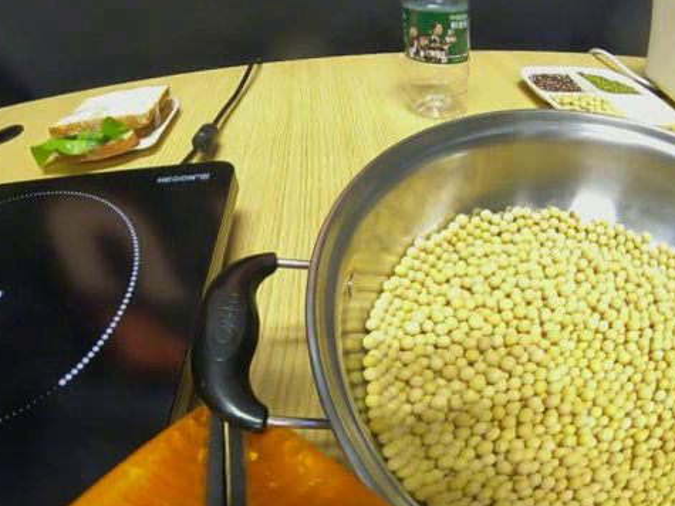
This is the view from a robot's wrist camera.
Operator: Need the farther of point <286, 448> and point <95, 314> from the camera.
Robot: point <95, 314>
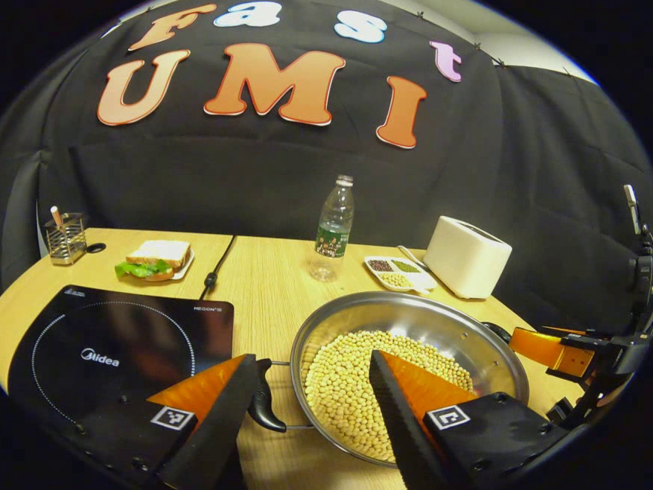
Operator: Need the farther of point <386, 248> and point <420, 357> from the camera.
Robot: point <386, 248>
